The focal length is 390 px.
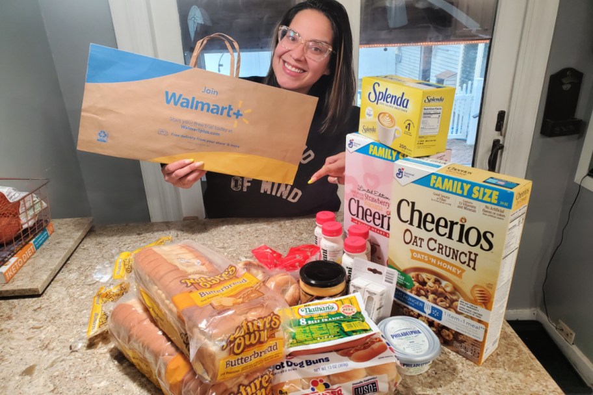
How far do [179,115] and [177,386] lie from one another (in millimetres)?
661

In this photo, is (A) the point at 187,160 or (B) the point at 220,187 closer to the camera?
(A) the point at 187,160

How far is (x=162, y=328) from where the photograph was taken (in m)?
0.62

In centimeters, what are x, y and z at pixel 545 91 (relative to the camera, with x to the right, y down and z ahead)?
(96, -41, 151)

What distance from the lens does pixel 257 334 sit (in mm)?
524

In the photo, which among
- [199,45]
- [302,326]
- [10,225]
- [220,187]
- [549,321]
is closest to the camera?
[302,326]

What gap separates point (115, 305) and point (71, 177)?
78 cm

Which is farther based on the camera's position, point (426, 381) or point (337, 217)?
point (337, 217)

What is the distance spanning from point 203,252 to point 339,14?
86cm

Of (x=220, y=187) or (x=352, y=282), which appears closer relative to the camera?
(x=352, y=282)

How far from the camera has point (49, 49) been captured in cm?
121

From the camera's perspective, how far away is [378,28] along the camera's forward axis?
1.38 m

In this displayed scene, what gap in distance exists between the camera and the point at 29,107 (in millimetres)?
1166

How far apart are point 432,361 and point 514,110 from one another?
121 centimetres

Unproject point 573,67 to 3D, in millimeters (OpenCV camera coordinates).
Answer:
(1052, -492, 1488)

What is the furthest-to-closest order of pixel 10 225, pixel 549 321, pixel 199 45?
pixel 549 321 > pixel 199 45 > pixel 10 225

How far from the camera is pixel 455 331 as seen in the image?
0.69 metres

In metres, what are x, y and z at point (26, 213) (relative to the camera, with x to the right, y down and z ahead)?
(-0.69, 0.04, 1.00)

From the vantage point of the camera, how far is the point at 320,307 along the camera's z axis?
0.66m

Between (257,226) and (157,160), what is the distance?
1.14ft

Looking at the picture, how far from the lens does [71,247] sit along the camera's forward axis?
3.45 ft

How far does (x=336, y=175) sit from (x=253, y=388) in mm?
777

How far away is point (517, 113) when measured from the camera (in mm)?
1529
